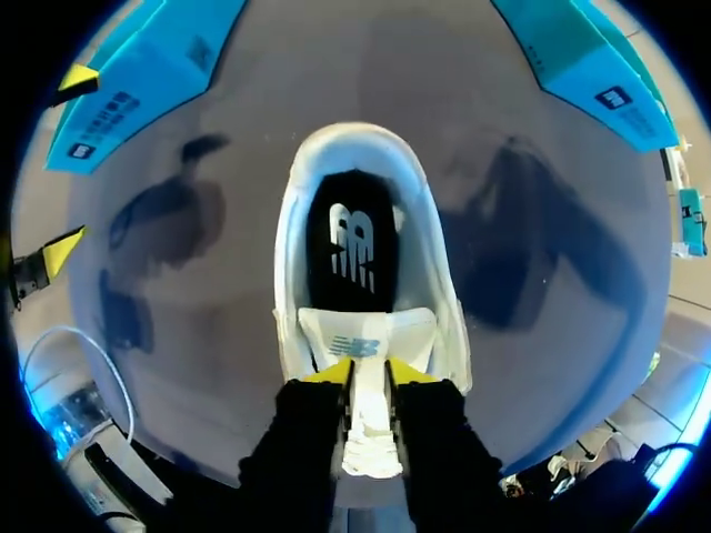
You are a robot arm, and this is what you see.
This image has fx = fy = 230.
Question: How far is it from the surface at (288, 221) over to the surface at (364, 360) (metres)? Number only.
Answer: 0.076

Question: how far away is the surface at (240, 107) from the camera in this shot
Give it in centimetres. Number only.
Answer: 16.5

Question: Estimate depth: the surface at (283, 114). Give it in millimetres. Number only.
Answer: 170

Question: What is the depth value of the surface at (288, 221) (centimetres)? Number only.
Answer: 10.3

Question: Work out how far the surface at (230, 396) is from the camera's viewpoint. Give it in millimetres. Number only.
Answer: 212

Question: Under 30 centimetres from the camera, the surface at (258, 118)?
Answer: yep

